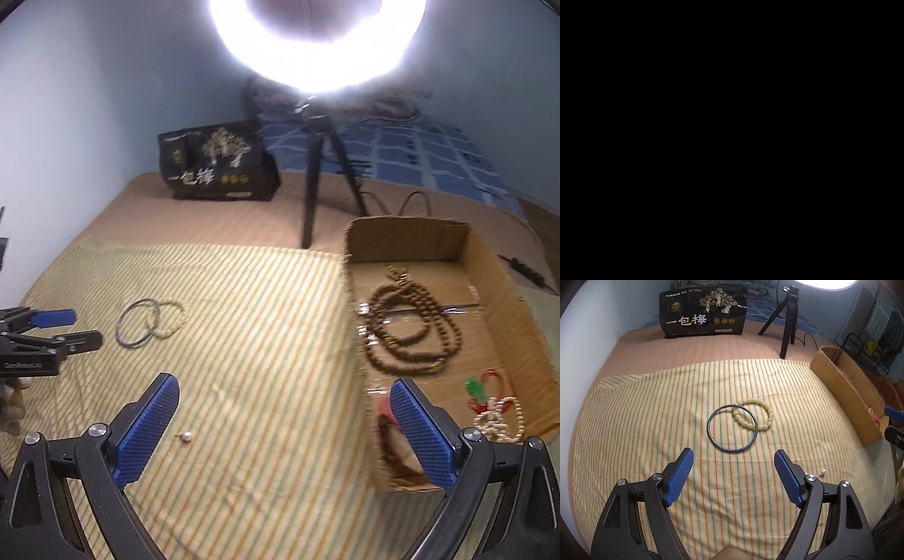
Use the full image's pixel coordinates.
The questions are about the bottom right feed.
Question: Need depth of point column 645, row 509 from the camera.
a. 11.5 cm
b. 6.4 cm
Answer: a

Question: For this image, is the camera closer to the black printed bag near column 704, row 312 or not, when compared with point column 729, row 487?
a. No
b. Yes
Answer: a

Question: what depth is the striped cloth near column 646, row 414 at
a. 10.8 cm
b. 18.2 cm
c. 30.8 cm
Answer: b

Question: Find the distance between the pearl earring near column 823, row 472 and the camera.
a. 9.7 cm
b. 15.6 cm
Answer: b

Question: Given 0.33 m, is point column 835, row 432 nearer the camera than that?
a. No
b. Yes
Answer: b

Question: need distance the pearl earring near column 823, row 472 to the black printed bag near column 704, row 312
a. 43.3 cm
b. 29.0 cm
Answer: a

